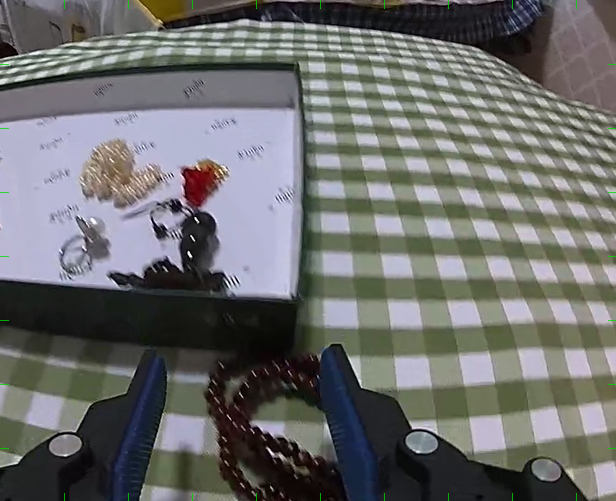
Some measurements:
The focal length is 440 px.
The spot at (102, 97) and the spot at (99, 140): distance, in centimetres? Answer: 5.0 centimeters
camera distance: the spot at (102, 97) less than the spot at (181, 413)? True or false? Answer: False
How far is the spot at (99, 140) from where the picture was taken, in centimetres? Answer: 27.1 centimeters
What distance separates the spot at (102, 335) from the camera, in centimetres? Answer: 16.1 centimeters
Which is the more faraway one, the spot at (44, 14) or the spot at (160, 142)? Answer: The spot at (44, 14)
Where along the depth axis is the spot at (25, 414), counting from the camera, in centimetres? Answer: 13.6 centimeters
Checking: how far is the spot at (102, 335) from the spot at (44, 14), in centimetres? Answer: 97.6 centimeters
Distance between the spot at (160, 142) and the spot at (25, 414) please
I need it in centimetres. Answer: 19.2 centimeters
